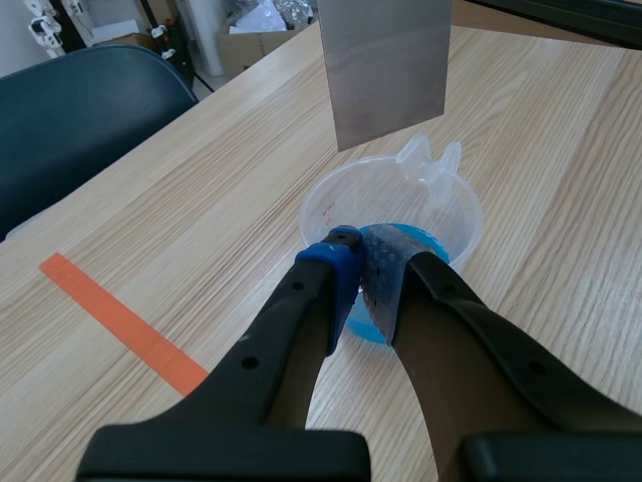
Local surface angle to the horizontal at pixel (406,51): 90°
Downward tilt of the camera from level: 49°
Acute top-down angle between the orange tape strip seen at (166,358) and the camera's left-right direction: 36°
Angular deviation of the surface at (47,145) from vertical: 25°
